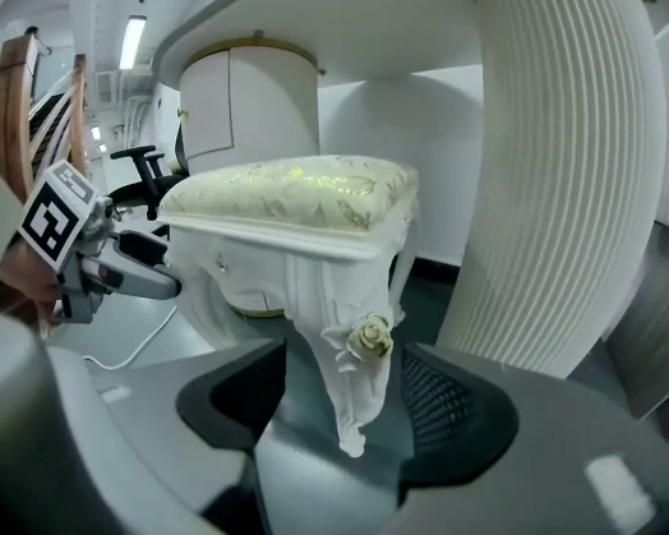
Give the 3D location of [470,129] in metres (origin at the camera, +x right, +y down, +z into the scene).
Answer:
(0.419, -0.416, 0.418)

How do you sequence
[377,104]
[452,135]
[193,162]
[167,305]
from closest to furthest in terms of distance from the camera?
[193,162] → [452,135] → [377,104] → [167,305]

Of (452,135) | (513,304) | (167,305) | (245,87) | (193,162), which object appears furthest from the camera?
(167,305)

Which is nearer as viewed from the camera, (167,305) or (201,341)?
(201,341)

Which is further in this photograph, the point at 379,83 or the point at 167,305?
the point at 167,305

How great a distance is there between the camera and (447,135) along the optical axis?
0.47m

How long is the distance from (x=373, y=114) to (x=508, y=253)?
650mm

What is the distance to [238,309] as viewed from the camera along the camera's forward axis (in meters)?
0.59

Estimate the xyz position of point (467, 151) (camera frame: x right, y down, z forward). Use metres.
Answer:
(0.417, -0.356, 0.453)

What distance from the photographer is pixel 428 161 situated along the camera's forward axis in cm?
53.8

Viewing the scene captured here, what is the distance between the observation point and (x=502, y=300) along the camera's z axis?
0.728 feet

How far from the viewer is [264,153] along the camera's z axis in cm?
37.5

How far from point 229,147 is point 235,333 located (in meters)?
0.50

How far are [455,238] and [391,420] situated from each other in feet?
1.93

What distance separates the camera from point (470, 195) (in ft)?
1.68

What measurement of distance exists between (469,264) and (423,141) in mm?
469

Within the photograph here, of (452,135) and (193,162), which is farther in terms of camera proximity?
(452,135)

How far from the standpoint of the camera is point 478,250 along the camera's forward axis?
26.9 cm

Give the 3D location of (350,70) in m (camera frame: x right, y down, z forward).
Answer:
(0.046, -0.619, 0.423)

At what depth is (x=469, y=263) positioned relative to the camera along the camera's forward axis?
0.989ft

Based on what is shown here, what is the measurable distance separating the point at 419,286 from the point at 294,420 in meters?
0.58

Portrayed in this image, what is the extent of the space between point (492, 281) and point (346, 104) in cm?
76.5

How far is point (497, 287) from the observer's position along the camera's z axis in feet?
0.75
